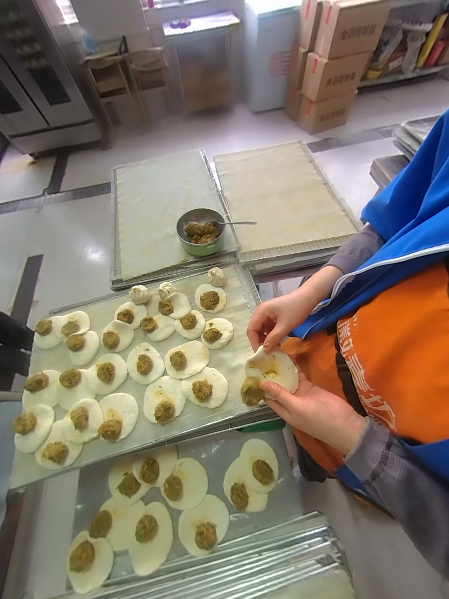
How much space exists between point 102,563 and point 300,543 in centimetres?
39.8

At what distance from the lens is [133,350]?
529 millimetres

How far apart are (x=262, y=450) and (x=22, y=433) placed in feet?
1.761

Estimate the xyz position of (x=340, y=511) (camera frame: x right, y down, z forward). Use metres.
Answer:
(0.570, 1.041, 1.009)

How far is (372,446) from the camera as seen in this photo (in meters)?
0.244

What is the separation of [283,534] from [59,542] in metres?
1.352

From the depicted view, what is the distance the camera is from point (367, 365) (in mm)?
265

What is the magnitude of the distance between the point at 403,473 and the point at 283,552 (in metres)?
0.337

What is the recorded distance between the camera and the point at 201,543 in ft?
1.346

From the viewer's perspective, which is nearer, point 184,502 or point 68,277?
point 184,502

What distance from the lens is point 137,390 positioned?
1.590ft

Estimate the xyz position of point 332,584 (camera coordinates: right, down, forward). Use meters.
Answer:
(0.168, 0.444, 0.321)

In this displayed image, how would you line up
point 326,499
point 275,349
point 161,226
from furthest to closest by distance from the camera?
1. point 326,499
2. point 161,226
3. point 275,349

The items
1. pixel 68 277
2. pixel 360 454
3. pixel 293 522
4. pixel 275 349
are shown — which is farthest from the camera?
pixel 68 277

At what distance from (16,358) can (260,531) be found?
1501 millimetres

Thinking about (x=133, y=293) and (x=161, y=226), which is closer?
(x=133, y=293)

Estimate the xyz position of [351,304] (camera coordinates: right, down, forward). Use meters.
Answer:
(0.192, 0.008, 0.311)

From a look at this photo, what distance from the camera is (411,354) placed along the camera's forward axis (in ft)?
0.683

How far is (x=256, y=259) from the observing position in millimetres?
639

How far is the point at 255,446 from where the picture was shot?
49.4 centimetres

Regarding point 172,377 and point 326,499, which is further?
point 326,499

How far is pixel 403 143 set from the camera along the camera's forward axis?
3.055 ft

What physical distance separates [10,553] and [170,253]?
59.29 inches
